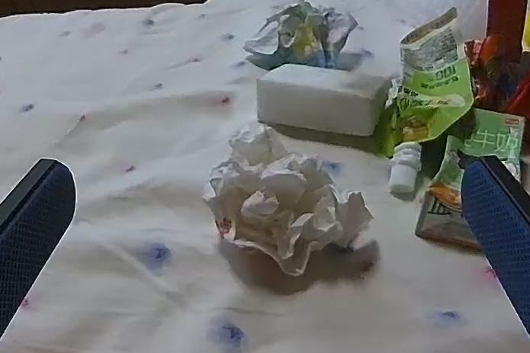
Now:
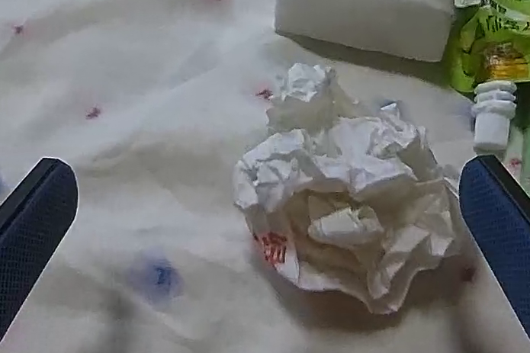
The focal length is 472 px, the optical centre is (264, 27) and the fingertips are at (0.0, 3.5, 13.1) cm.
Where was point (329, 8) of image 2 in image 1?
[289, 102]
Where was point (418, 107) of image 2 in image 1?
[351, 164]
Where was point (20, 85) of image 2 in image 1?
[79, 153]
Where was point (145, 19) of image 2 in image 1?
[171, 116]
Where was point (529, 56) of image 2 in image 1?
[429, 123]
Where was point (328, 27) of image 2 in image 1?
[291, 116]
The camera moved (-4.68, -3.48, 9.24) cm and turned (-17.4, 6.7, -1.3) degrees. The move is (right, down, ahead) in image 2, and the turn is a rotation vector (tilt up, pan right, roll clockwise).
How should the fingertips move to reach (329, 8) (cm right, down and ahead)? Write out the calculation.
Match in image 1: (289, 102)
Lens distortion: small
Corrected for the turn = (289, 102) rotated by (17.4, -6.7, 1.3) degrees = (233, -43)
Parallax in x = 233 - 329 = -96 px
Pixels from centre = 233 - 264 = -31 px
Depth = (focal length * move right - pixels from centre * move ahead) / parallax = (472 * (-4.68) - (-31) * 9.24) / (-96) = (-2208.96 - (-286.44)) / (-96) = -1922.52 / (-96) = 20.0 cm
Right of the camera = (x - centre x) * depth / focal length = (329 - 264) * 20.0 / 472 = 2.8 cm
Down from the camera = (y - centre y) * depth / focal length = (8 - 27) * 20.0 / 472 = -0.8 cm
From the fingertips = (right, down, depth) - fingertips = (2.8, -0.8, 20.0) - (0.0, 3.5, 13.1) = (2.8, -4.3, 6.9) cm
Between the fingers? no
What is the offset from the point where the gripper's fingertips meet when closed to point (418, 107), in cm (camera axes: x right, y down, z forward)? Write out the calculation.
Match in image 1: (351, 164)
Lens distortion: small
Corrected for the turn = (351, 164) rotated by (17.4, -6.7, 1.3) degrees = (291, 17)
Parallax in x = 291 - 418 = -127 px
Pixels from centre = 291 - 264 = 27 px
Depth = (focal length * move right - pixels from centre * move ahead) / parallax = (472 * (-4.68) - 27 * 9.24) / (-127) = (-2208.96 - 249.48) / (-127) = -2458.44 / (-127) = 19.4 cm
Right of the camera ≈ 6.7 cm
Down from the camera ≈ 3.4 cm
From the fingertips = (right, down, depth) - fingertips = (6.7, 3.4, 19.4) - (0.0, 3.5, 13.1) = (6.7, -0.1, 6.3) cm
Between the fingers? no
